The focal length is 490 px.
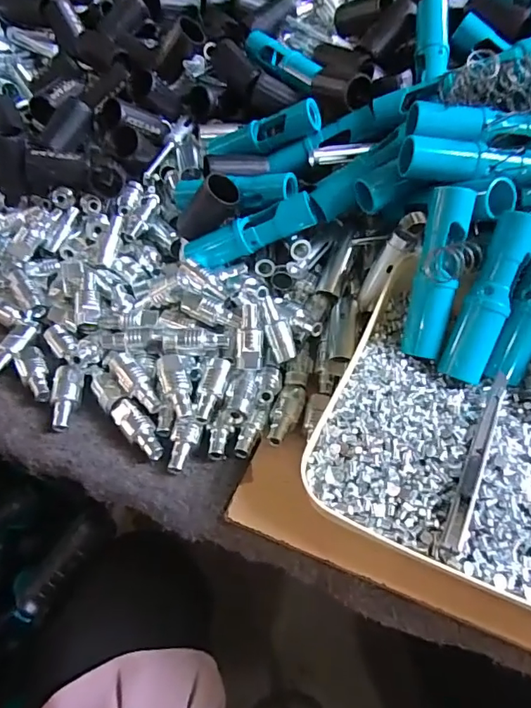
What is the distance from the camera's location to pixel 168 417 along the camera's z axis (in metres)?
0.376

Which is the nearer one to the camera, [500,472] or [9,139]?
[500,472]

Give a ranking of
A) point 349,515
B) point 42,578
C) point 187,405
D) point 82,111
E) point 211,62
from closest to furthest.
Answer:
point 349,515
point 187,405
point 42,578
point 82,111
point 211,62

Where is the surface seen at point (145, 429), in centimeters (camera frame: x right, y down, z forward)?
(-8.9, 5.5, 36.4)

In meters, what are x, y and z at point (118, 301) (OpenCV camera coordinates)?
(-0.129, -0.046, 0.430)

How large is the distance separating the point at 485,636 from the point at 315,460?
0.482 feet

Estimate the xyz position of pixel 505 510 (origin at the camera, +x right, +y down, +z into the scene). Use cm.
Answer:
(14.3, 9.3, 29.3)

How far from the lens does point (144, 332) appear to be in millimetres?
394

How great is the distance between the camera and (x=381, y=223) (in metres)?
0.455

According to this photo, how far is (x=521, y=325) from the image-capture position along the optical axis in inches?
13.60

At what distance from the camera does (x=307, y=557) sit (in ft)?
1.068

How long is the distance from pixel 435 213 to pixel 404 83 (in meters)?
0.188

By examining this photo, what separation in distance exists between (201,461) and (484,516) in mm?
191

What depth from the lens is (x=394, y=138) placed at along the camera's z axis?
1.388 feet

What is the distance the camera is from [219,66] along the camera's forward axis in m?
0.575

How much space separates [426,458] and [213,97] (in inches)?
17.34

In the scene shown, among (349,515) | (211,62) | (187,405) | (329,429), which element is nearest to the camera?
(349,515)

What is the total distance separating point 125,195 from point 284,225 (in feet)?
0.593

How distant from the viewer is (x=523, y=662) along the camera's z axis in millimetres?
297

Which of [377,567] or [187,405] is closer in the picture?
[377,567]

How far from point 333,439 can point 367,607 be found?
0.351ft

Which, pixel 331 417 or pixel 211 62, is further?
pixel 211 62

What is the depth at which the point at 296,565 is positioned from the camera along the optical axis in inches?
12.93
